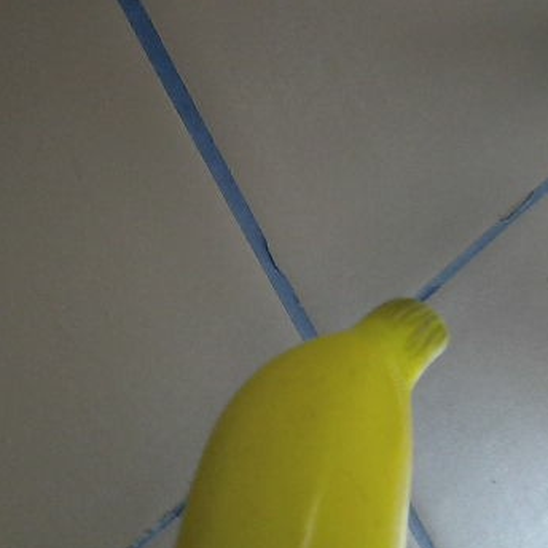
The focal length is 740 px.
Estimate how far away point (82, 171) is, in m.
0.362
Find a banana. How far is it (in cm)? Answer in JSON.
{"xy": [303, 475], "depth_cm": 14.9}
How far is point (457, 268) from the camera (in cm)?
50.8
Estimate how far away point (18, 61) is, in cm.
33.4
